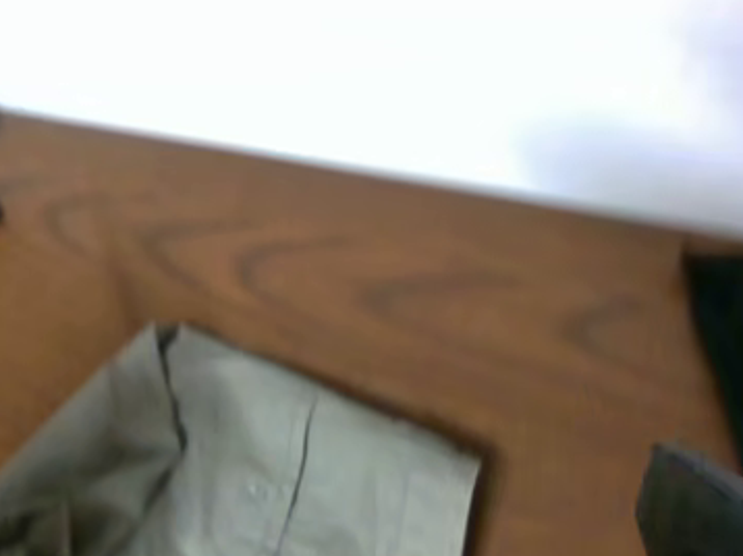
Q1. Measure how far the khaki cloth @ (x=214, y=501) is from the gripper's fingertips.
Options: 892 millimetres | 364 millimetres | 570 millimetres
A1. 364 millimetres

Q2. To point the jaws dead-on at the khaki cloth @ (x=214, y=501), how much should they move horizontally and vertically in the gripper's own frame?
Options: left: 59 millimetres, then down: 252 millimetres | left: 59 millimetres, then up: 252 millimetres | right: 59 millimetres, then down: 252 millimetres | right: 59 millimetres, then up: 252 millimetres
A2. left: 59 millimetres, then down: 252 millimetres

